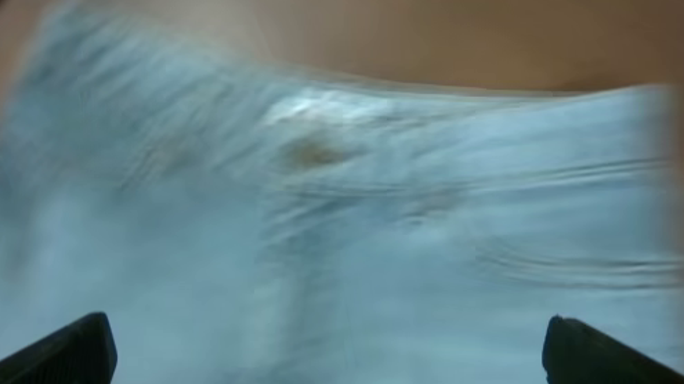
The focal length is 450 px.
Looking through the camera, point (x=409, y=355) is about 9.6 inches away.
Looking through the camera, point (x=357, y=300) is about 9.9 inches away.
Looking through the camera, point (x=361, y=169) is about 10.1 inches away.
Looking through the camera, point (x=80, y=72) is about 11.3 inches away.
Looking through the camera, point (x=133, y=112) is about 11.0 inches away.
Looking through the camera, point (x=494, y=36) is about 10.0 inches away.
